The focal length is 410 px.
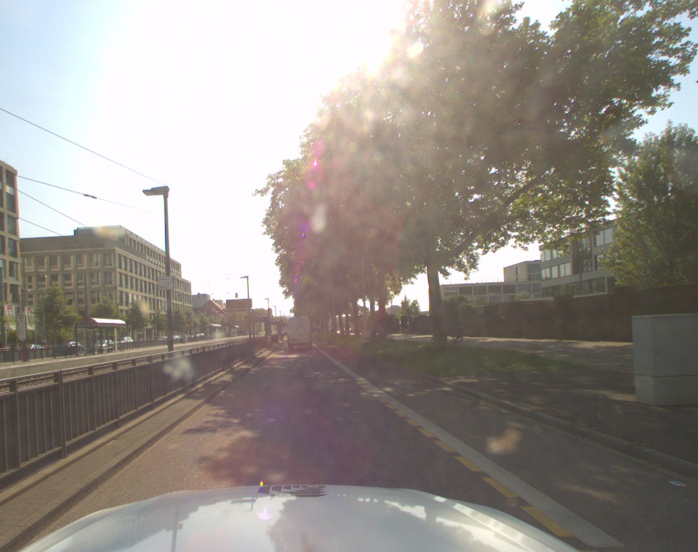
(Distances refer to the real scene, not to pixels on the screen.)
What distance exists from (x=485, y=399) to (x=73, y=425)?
762 centimetres

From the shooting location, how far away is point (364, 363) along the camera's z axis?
18.0 m

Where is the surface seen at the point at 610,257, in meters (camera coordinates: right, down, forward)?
(20.24, -1.13, 36.87)

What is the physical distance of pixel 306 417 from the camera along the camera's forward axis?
694 cm

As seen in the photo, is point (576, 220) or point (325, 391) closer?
point (325, 391)

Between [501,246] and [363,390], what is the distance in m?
20.5

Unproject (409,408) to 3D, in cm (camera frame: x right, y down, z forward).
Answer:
(111, 252, 790)

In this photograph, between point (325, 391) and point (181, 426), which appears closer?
point (181, 426)

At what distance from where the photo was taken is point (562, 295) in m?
26.2

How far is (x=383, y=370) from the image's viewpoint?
49.6 feet

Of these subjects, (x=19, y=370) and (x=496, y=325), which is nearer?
(x=19, y=370)

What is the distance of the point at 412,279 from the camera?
5393cm

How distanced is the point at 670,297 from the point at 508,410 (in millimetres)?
15733

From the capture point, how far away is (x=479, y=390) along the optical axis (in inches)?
374

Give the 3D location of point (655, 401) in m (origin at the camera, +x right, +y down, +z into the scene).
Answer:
(4.88, 2.06, 7.34)

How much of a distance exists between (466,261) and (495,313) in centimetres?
476

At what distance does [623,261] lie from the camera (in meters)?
35.8

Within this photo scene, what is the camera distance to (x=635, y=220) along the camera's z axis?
3605 centimetres

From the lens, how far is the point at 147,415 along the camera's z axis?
6.13m

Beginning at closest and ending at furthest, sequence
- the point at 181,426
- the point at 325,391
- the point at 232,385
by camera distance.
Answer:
1. the point at 181,426
2. the point at 325,391
3. the point at 232,385

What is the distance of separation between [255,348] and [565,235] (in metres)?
18.9

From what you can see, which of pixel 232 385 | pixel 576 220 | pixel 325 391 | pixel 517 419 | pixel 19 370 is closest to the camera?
pixel 517 419

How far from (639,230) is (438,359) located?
30.2 m
